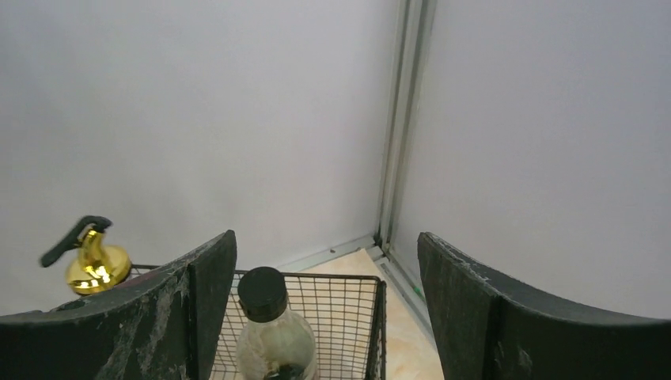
- the spot at (130, 177) z-depth: 409 mm
- the spot at (293, 203) depth (from camera): 543 mm
- sensor-to-spot at (357, 212) distance: 619 mm
- camera depth of the spot at (382, 79): 479 mm
- the spot at (301, 351) distance from viewpoint: 279 mm
